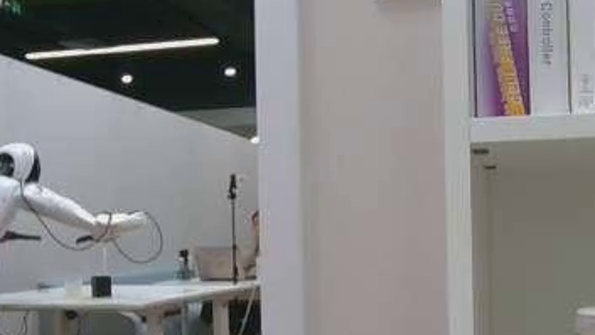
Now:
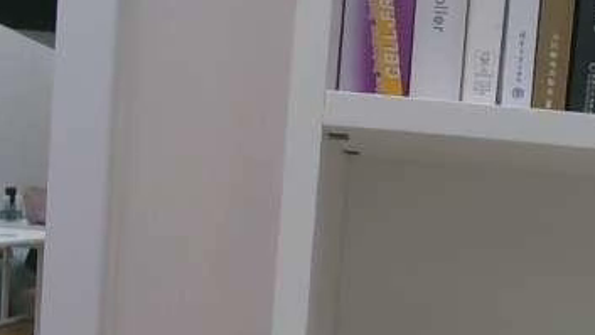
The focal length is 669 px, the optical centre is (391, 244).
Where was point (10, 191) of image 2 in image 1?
[184, 253]
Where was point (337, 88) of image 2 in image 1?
[477, 116]
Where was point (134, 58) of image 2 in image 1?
[314, 118]
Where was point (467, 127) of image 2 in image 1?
[576, 131]
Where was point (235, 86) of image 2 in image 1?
[392, 129]
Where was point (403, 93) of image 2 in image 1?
[526, 113]
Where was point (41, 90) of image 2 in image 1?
[200, 161]
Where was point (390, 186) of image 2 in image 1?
[524, 191]
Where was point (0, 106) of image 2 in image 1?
[169, 180]
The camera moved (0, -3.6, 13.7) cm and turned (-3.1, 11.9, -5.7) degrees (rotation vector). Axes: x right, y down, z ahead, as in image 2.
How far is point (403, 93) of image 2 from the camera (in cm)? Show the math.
Same point in image 1: (526, 113)
Lens distortion: small
Corrected for the turn = (526, 113) rotated by (3.1, -11.9, 5.7) degrees = (400, 85)
Parallax in y = 85 − 93 = -8 px, too small to triangulate
Estimated depth ≈ 39.6 cm
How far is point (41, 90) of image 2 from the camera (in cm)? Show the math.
Same point in image 1: (200, 161)
Lens distortion: small
Corrected for the turn = (200, 161) rotated by (3.1, -11.9, 5.7) degrees = (48, 87)
Parallax in x = 48 − 41 = 7 px, too small to triangulate
Estimated depth ≈ 494.5 cm
